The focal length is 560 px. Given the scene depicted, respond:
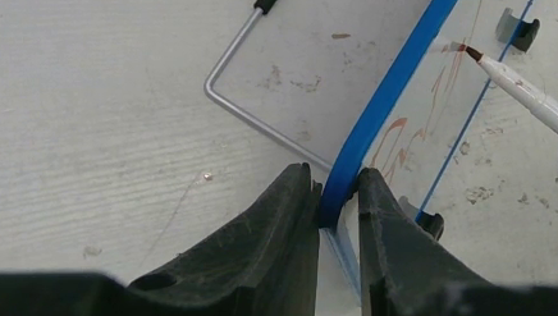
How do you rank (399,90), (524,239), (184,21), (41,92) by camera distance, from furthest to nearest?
(524,239), (184,21), (41,92), (399,90)

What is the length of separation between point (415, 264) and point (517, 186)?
0.319m

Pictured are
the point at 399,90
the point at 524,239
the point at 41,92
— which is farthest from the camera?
the point at 524,239

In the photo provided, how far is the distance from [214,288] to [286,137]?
26.7 cm

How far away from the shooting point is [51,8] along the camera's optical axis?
12.77 inches

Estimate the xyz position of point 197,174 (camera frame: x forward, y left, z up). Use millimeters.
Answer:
(327, 45, -9)

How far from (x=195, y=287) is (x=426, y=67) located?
9.9cm

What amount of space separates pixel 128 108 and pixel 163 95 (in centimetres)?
2.0

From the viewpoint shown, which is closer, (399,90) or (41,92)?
(399,90)

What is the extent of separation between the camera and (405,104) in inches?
5.71

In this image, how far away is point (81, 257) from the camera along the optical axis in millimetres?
310

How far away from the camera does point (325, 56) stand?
1.154 feet

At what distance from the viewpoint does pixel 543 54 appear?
386 mm

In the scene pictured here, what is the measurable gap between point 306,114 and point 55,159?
0.141 metres

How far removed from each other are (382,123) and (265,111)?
21.3cm

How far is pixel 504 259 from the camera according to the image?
35.6 cm

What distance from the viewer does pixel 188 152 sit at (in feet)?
1.076

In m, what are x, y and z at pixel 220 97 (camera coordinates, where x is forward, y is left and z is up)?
(0.335, 0.033, 0.036)

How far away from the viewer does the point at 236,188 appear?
330 mm

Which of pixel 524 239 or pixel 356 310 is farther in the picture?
pixel 524 239

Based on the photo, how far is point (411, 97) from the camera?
0.493ft

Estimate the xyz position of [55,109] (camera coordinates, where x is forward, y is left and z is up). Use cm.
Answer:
(31.7, 12.0, 2.7)

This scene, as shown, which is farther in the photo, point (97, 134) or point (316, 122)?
point (316, 122)
